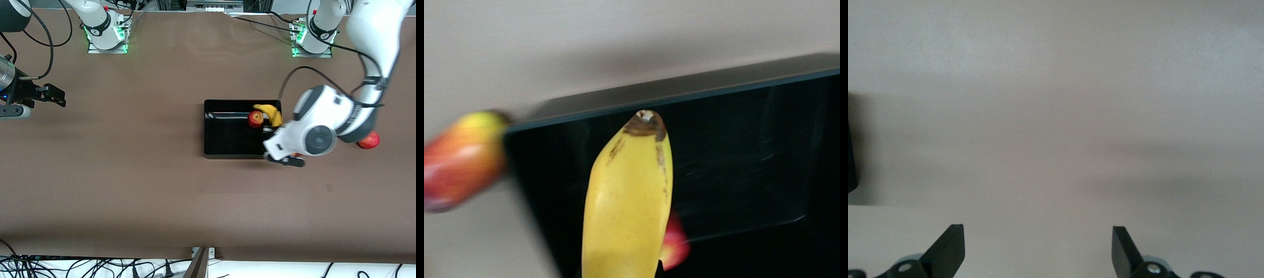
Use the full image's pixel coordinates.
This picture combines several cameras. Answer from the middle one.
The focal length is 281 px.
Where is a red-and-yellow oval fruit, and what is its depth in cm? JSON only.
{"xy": [456, 166], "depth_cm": 24.4}
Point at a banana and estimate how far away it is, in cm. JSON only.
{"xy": [626, 225], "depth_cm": 11.5}
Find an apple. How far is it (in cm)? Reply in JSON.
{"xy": [675, 244], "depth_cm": 30.1}
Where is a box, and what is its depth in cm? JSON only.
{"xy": [752, 161], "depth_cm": 33.5}
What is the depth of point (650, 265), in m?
0.122
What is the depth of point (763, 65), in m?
0.283
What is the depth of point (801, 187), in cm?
36.1
